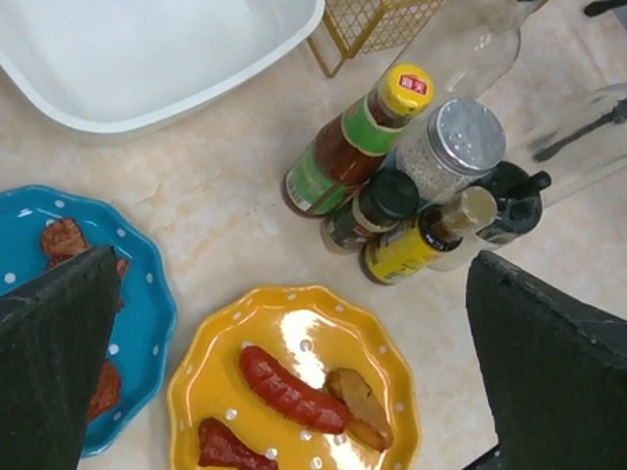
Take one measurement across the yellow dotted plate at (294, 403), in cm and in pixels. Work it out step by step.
True span ≈ 19.1 cm
Opposite edges: (168, 403), (413, 403)
Apparent span = 413 - 168 = 245 px
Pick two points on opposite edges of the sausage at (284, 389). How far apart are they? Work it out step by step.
True span ≈ 9.2 cm
Opposite edges: (239, 359), (344, 430)
Apparent span = sqrt((344 - 239)^2 + (430 - 359)^2) = 127 px
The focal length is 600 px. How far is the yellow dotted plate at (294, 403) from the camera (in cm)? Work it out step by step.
Depth = focal length * true span / apparent span = 600 * 19.1 / 245 = 46.8 cm
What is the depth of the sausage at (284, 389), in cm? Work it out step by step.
Depth = focal length * true span / apparent span = 600 * 9.2 / 127 = 43.5 cm
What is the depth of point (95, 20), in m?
0.535
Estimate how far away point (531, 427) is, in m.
0.108
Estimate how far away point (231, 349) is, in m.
0.459
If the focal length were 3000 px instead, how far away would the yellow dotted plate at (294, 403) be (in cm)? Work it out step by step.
Depth = focal length * true span / apparent span = 3000 * 19.1 / 245 = 233.9 cm
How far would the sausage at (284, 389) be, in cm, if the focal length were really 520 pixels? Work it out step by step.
Depth = focal length * true span / apparent span = 520 * 9.2 / 127 = 37.7 cm
